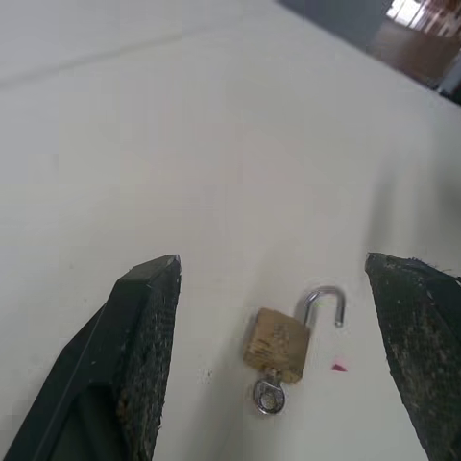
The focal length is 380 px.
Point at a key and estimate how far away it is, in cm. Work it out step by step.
Location: (268, 397)
Endpoints: (268, 371), (268, 414)
Size in the image = 414 - 371 = 43 px
True size ≈ 1.6 cm
Depth = focal length * true size / size in the image = 380 * 1.6 / 43 = 14.1 cm
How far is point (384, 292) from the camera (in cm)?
9.3
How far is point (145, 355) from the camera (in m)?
0.070
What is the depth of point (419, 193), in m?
0.314
